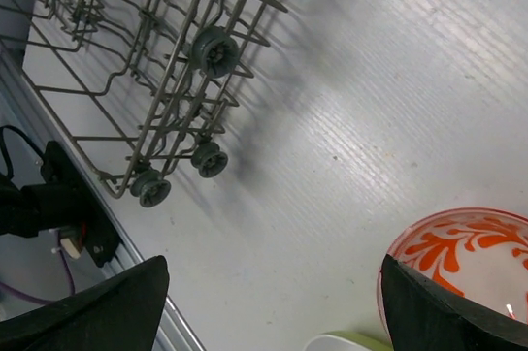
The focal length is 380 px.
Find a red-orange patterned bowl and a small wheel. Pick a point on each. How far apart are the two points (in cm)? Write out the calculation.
Red-orange patterned bowl: pixel (495, 257), depth ≈ 24.1 cm
Small wheel: pixel (214, 51), depth ≈ 25.0 cm
Offset across the image ≈ 22.5 cm
Depth offset = 25.0 - 24.1 = 0.9 cm
Total distance = √(offset across the image² + depth offset²) = √(22.5² + 0.9²) = 22.5 cm
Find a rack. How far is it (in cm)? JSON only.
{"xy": [180, 42], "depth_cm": 24.6}
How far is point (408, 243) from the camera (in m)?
0.235
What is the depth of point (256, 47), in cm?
33.2
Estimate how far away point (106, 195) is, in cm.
51.3
